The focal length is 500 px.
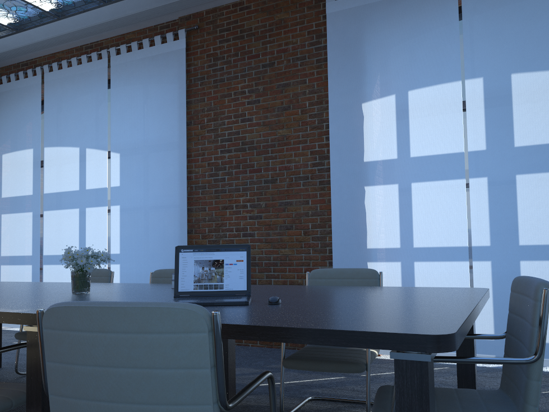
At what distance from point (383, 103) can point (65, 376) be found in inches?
167

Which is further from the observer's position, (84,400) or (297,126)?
(297,126)

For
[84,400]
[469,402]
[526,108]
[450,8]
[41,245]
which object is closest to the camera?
[84,400]

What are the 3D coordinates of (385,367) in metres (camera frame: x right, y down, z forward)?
(1.00, 1.44, 4.40)

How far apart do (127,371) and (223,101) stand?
193 inches

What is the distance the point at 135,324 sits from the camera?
1.29m

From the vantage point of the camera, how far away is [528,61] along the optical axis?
174 inches

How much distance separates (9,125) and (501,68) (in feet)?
22.0

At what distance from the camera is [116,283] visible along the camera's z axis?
414 cm

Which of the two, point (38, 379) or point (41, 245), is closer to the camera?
point (38, 379)

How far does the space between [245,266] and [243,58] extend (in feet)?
12.7

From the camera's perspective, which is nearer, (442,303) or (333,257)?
(442,303)

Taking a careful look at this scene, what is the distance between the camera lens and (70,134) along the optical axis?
22.7 feet

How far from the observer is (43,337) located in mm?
1394

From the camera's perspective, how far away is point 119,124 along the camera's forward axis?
6515mm

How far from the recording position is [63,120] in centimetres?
698

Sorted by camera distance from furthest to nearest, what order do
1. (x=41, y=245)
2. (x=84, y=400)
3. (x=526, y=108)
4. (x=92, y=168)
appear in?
(x=41, y=245)
(x=92, y=168)
(x=526, y=108)
(x=84, y=400)

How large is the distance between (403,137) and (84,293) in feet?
10.6

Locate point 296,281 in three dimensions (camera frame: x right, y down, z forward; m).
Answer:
(0.24, 0.81, 5.32)

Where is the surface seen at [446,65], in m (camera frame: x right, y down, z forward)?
(1.63, -1.32, 4.73)

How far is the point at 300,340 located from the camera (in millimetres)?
1536

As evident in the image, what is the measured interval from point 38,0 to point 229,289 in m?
5.05

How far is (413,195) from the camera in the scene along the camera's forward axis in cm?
477
